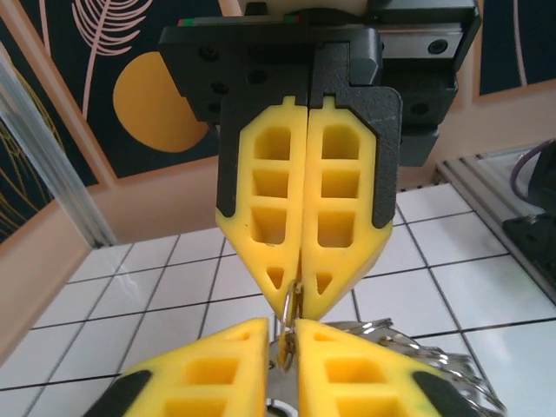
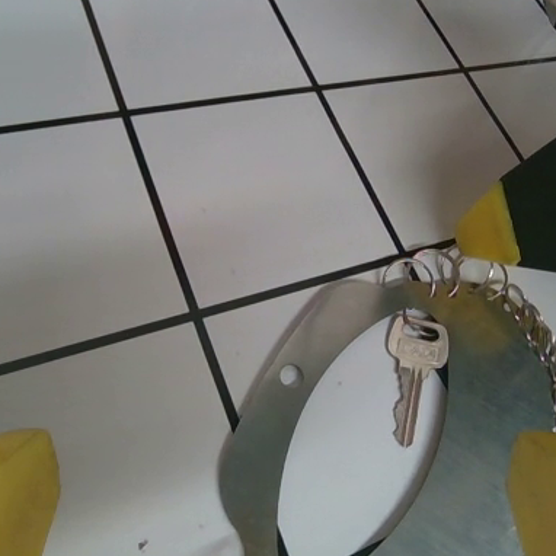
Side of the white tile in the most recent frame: left.
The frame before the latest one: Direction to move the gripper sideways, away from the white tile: left.
